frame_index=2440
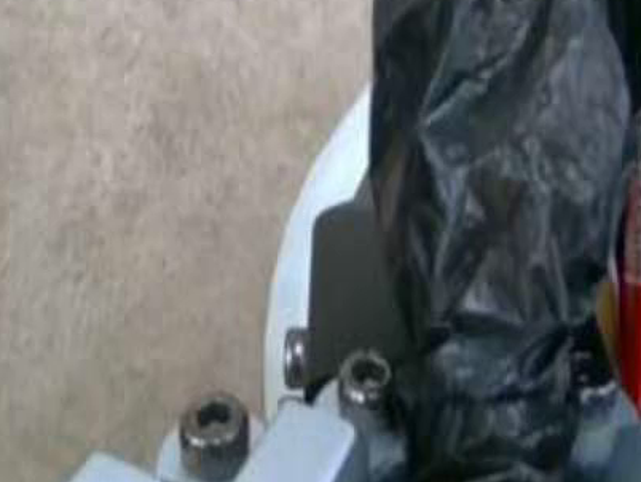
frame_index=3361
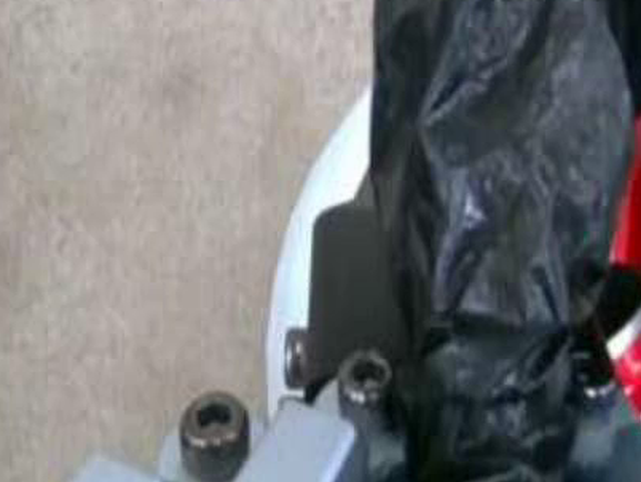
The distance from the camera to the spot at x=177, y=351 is 51.0 centimetres.
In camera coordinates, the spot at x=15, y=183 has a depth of 51.3 centimetres.
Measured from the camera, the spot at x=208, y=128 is 54.5 centimetres away.
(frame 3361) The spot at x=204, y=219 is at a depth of 53.2 centimetres.
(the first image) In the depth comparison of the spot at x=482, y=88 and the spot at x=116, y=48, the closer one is the spot at x=482, y=88.
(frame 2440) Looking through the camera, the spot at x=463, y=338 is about 9.8 centimetres away.
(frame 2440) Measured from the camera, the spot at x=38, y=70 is 49.2 centimetres away.
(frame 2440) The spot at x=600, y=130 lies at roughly 9.6 centimetres from the camera.
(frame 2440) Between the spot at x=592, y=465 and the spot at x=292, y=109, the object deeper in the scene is the spot at x=292, y=109.
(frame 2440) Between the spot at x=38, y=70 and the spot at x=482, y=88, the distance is 44.3 centimetres.
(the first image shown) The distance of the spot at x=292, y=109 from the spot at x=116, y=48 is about 11.6 centimetres.
